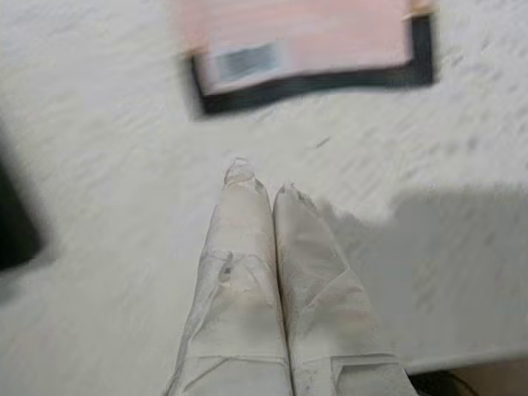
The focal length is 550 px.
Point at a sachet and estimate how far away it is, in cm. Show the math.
Position in the image: (303, 24)
Opposite edges: (177, 24), (433, 17)
Size in pixels = √((433 - 177)² + (24 - 17)²) = 256 px
Real size ≈ 8.3 cm
Depth = focal length × real size / size in pixels = 550 × 8.3 / 256 = 17.8 cm
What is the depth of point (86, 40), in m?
0.20
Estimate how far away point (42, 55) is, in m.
0.21
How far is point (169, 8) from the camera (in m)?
0.19
